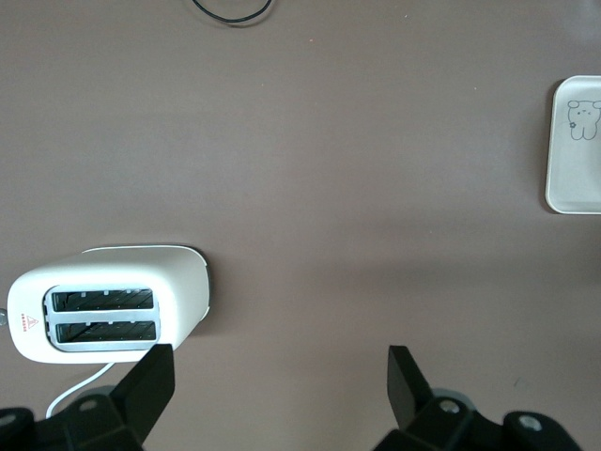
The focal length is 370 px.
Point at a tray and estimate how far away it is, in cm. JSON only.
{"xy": [576, 141], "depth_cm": 59.3}
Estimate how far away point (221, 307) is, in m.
0.62
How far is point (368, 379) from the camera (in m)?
0.63
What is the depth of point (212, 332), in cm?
62.1
